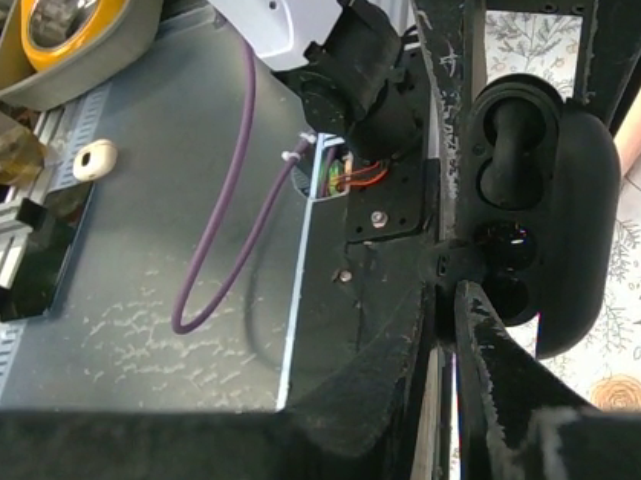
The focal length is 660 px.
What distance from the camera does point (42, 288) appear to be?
0.759 metres

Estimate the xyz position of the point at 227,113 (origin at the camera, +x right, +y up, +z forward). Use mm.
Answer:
(-97, 137, 741)

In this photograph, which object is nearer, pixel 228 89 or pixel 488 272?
pixel 488 272

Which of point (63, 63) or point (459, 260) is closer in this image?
point (459, 260)

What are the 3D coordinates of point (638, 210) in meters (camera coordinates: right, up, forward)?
(0.224, 0.021, 0.436)

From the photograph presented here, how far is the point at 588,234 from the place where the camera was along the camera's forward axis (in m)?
0.137

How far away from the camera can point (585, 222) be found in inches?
5.38

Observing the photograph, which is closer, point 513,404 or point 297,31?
point 513,404

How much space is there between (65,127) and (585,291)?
86.8cm

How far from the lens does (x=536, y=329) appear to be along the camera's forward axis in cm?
16.6

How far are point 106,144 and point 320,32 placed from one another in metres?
0.419

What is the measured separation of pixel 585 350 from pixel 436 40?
32.3 centimetres

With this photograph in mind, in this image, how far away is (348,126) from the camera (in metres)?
0.511

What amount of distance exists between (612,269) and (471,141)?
319 mm

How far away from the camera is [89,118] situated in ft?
2.914

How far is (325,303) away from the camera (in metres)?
0.547

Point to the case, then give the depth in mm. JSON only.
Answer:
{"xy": [568, 223], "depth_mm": 138}

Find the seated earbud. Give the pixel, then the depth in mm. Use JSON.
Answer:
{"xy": [511, 147], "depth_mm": 149}

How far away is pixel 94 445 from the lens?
0.036 metres
